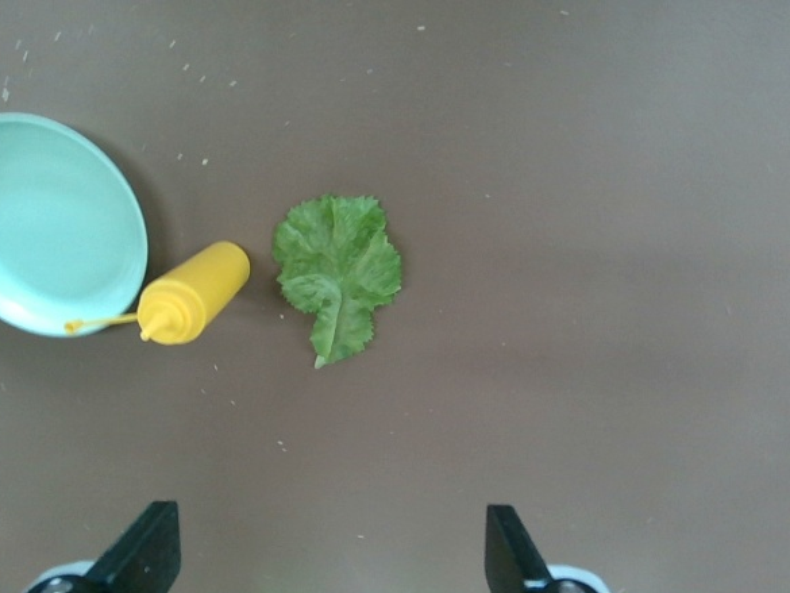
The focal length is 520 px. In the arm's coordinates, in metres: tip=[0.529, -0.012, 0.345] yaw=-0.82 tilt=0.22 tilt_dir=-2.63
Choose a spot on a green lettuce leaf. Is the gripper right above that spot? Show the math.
Green lettuce leaf: at (334, 253)
Going straight down, the gripper lands at: (376, 272)
Offset right in the picture ≈ -0.039 m
Offset up in the picture ≈ 0.017 m
Picture right, in the arm's axes = (cos(yaw), sin(yaw)) = (cos(-0.82), sin(-0.82)) = (0.682, -0.731)
Picture up, in the arm's axes = (-sin(yaw), cos(yaw)) = (0.731, 0.682)
Move = offset right × picture right + offset up × picture up = -0.039 × (0.682, -0.731) + 0.017 × (0.731, 0.682) = (-0.014, 0.040) m
Target = tip + move = (0.529, -0.012) + (-0.014, 0.040) = (0.515, 0.028) m
Distance to move = √((-0.014)² + 0.040²) = 0.042 m
Lined up (within 0.02 m)? 0.042 ≥ 0.02, so no
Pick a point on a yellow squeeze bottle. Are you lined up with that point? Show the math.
Yellow squeeze bottle: at (181, 303)
Going straight down, the gripper lands at: (376, 272)
Offset right in the picture ≈ -0.128 m
Offset up in the picture ≈ 0.010 m (measured in the arm's xy plane; from this camera angle, the point appears below the landing spot)
Picture right, in the arm's axes = (cos(yaw), sin(yaw)) = (cos(-0.82), sin(-0.82)) = (0.682, -0.731)
Picture up, in the arm's axes = (-sin(yaw), cos(yaw)) = (0.731, 0.682)
Move = offset right × picture right + offset up × picture up = -0.128 × (0.682, -0.731) + 0.010 × (0.731, 0.682) = (-0.080, 0.100) m
Target = tip + move = (0.529, -0.012) + (-0.080, 0.100) = (0.449, 0.088) m
Distance to move = √((-0.080)² + 0.100²) = 0.128 m
Lined up (within 0.02 m)? 0.128 ≥ 0.02, so no
